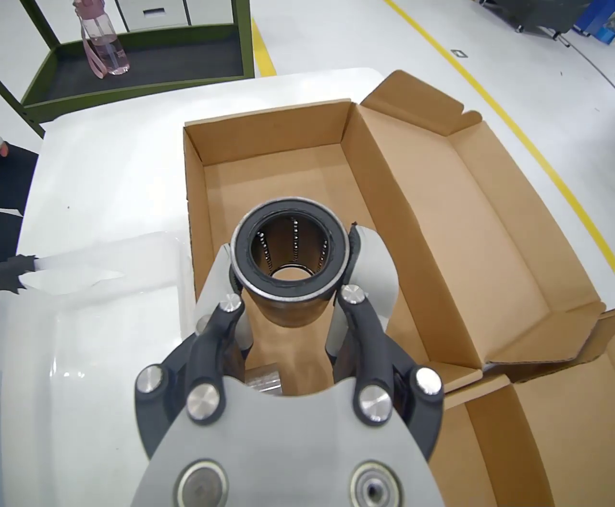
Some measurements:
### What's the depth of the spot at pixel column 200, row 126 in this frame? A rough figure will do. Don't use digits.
twenty-six centimetres

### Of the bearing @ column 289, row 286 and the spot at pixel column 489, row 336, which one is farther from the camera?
the spot at pixel column 489, row 336

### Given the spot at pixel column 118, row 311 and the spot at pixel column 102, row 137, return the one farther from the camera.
the spot at pixel column 102, row 137

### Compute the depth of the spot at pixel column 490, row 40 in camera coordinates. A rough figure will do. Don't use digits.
one hundred fifty-nine centimetres

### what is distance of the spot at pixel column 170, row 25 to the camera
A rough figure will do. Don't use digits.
one hundred eighteen centimetres

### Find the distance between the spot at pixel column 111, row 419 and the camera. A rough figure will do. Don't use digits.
twenty centimetres

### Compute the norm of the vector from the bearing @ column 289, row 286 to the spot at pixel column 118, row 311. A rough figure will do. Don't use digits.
twenty-four centimetres

